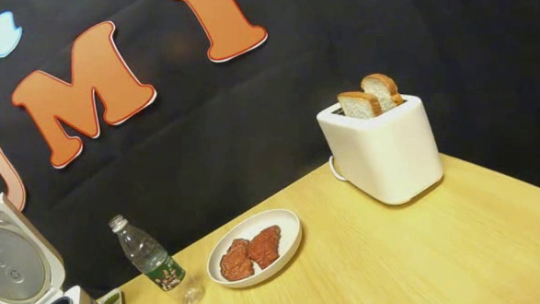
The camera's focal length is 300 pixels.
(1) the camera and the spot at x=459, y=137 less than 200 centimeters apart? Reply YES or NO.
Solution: YES
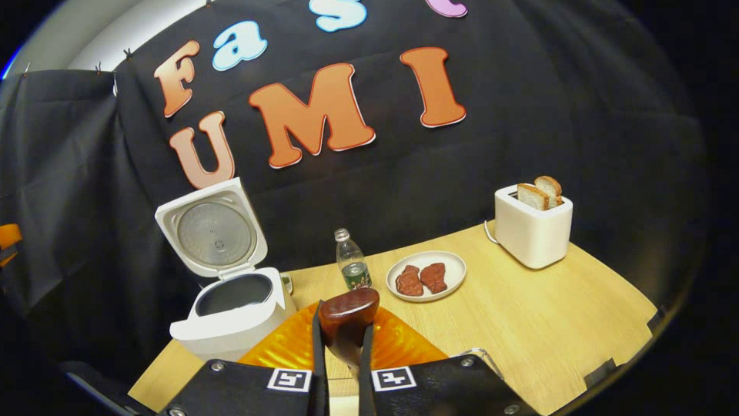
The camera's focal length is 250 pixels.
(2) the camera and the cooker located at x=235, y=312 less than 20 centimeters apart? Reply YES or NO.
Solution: NO
